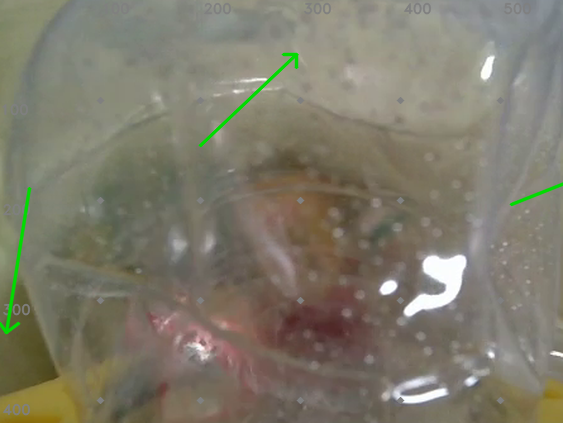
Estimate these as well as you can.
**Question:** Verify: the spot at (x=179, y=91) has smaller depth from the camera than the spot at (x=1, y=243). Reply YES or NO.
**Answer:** YES.

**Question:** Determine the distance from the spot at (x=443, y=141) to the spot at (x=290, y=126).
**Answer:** 5.3 centimetres.

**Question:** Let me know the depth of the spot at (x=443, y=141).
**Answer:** 16.8 centimetres.

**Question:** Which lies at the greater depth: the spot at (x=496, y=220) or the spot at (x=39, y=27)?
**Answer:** The spot at (x=39, y=27).

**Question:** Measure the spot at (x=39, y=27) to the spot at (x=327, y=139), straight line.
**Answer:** 12.2 centimetres.

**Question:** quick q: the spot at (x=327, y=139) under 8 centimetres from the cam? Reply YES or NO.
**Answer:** NO.

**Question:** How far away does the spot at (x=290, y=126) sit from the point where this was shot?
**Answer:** 17.4 centimetres.

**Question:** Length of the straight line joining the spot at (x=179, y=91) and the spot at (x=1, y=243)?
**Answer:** 13.5 centimetres.

